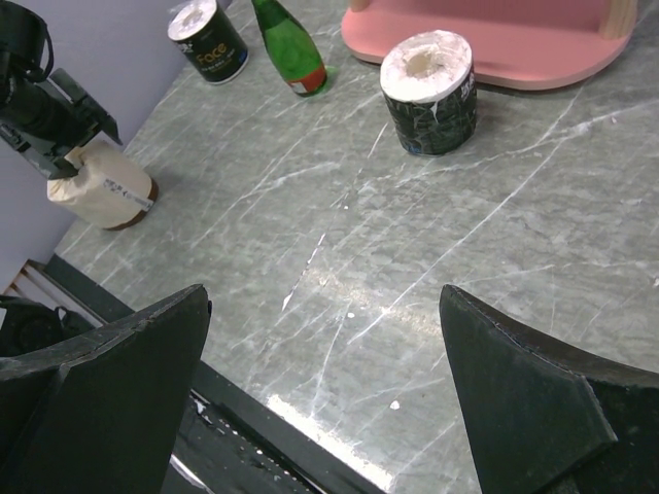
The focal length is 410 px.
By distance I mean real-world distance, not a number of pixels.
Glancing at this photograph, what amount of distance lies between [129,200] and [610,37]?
0.679 m

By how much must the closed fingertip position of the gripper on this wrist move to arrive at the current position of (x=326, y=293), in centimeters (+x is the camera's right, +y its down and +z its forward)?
(-0.7, 4.0, 33.1)

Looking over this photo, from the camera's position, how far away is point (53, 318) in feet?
1.625

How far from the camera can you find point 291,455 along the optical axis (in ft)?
1.386

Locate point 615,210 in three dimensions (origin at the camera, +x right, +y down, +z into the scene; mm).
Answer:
(276, -34, 397)

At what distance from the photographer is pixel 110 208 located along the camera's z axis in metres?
0.626

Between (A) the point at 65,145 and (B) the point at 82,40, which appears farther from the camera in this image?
(B) the point at 82,40

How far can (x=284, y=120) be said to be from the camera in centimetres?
63.6

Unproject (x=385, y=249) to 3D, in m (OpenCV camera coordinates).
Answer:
(0.056, 0.006, 0.476)

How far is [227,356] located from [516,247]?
35.8 centimetres

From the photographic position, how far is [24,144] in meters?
0.527

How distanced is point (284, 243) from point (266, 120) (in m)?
0.235

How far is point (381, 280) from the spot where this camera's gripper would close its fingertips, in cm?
31.8

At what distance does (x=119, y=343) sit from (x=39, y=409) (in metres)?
0.024

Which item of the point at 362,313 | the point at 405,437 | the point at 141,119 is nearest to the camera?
the point at 405,437

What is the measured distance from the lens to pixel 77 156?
589mm

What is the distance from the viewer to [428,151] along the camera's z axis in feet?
1.625

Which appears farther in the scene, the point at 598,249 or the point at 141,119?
the point at 141,119

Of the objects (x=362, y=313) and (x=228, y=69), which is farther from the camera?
(x=228, y=69)

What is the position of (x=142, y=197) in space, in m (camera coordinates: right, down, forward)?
(-0.317, -0.078, 0.654)

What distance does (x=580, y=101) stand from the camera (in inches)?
18.13

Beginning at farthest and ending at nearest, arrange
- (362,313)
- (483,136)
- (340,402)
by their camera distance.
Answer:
1. (483,136)
2. (362,313)
3. (340,402)

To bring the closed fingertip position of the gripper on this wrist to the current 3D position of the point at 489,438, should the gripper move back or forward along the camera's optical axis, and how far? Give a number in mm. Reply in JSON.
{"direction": "back", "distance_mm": 48}

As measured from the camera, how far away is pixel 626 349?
0.347 meters

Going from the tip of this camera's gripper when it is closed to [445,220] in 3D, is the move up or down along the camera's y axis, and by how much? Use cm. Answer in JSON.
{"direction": "up", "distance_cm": 4.6}

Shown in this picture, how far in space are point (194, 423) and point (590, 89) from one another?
0.606 metres

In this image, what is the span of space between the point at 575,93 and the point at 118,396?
0.541m
